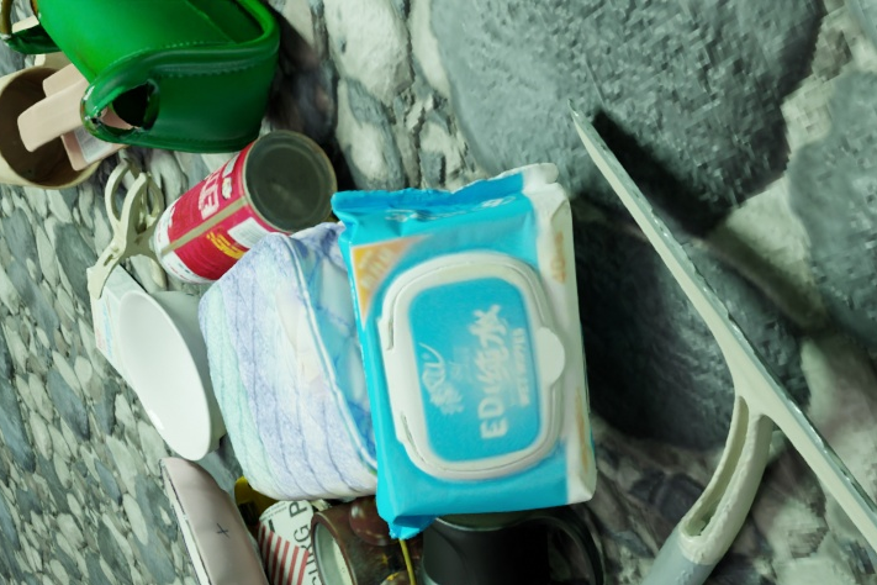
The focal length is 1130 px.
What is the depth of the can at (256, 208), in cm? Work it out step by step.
Edge pixels: (155, 254), (328, 158)
Physical size ≈ 10.8 cm
Size in pixels = √((328 - 155)² + (254 - 158)²) = 198 px
Depth = focal length × physical size / size in pixels = 1130 × 10.8 / 198 = 61.6 cm
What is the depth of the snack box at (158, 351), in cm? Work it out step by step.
Edge pixels: (117, 265), (197, 460)
Physical size ≈ 16.3 cm
Size in pixels = √((197 - 117)² + (460 - 265)²) = 211 px
Depth = focal length × physical size / size in pixels = 1130 × 16.3 / 211 = 87.3 cm
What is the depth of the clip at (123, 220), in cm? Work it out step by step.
Edge pixels: (126, 153), (93, 306)
Physical size ≈ 11.0 cm
Size in pixels = √((126 - 93)² + (306 - 153)²) = 157 px
Depth = focal length × physical size / size in pixels = 1130 × 11.0 / 157 = 79.2 cm
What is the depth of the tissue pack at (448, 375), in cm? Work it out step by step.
Edge pixels: (448, 190), (495, 512)
Physical size ≈ 13.0 cm
Size in pixels = √((495 - 448)² + (512 - 190)²) = 325 px
Depth = focal length × physical size / size in pixels = 1130 × 13.0 / 325 = 45.2 cm
